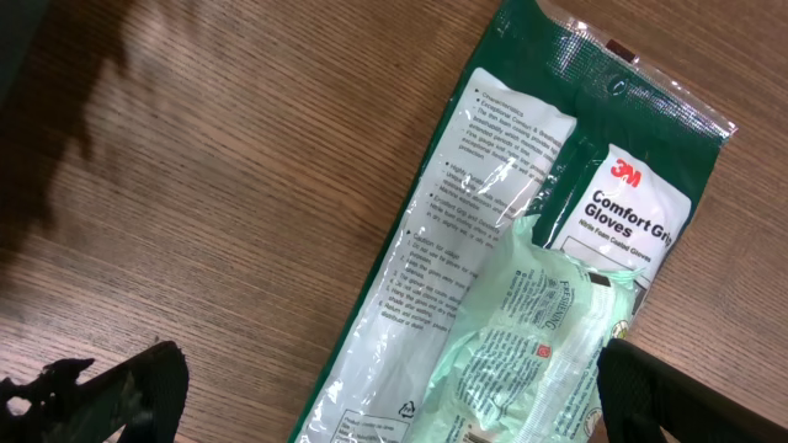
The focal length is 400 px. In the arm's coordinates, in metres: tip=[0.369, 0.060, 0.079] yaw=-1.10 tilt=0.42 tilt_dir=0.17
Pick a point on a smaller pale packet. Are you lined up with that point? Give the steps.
Smaller pale packet: at (546, 308)
Spot straight below the gripper: (367, 283)
Offset right in the image: about 0.064 m
Offset up in the image: about -0.001 m
Image right, in the arm's axes = (cos(yaw), sin(yaw)) = (cos(-1.10), sin(-1.10)) = (0.454, -0.891)
Image up, in the arm's axes = (-sin(yaw), cos(yaw)) = (0.891, 0.454)
Move = offset right * image right + offset up * image up = 0.064 * (0.454, -0.891) + (-0.001) * (0.891, 0.454) = (0.028, -0.057) m
Target = tip + move = (0.369, 0.060) + (0.028, -0.057) = (0.397, 0.003) m
Length of the move = sqrt(0.028^2 + (-0.057)^2) = 0.064 m
Lined up (within 0.02 m)? 0.064 >= 0.02, so no
